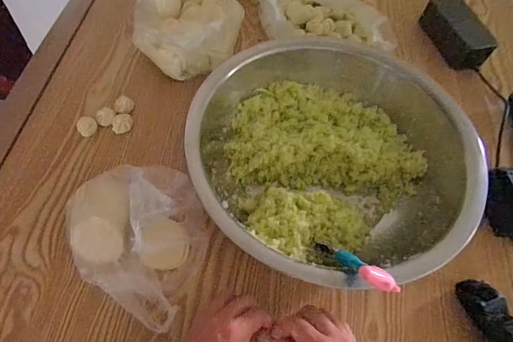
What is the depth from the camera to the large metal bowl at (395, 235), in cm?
46.8
